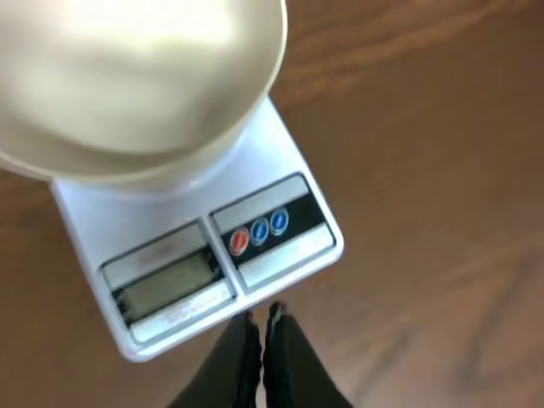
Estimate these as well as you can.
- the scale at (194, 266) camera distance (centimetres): 23
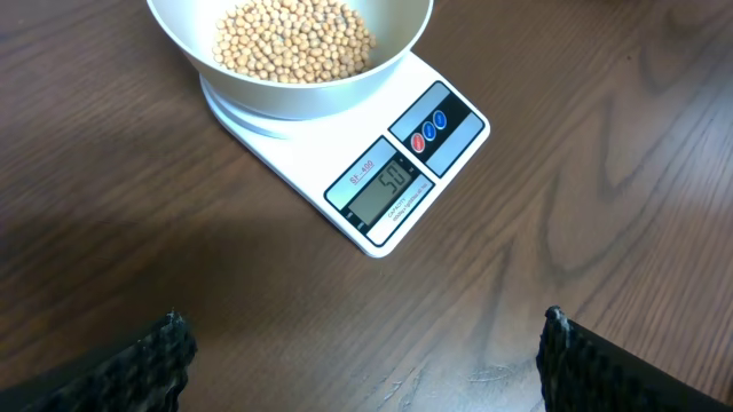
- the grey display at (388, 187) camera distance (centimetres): 27
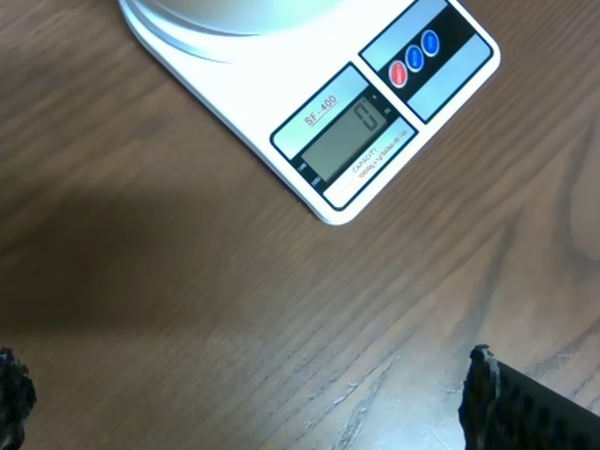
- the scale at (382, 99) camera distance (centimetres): 26
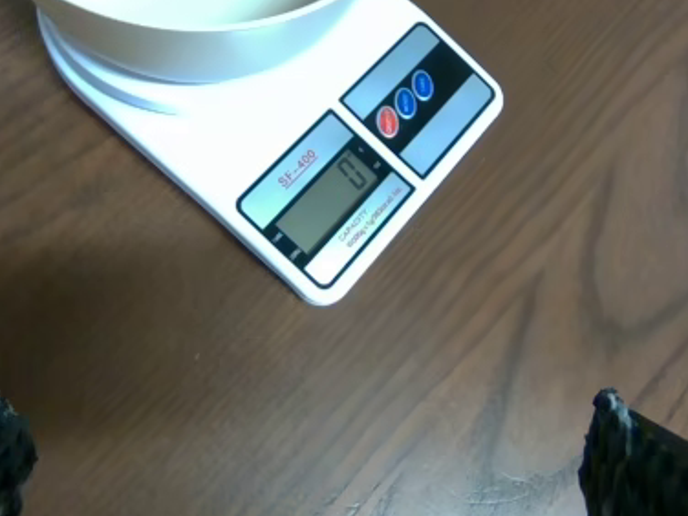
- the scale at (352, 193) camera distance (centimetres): 27
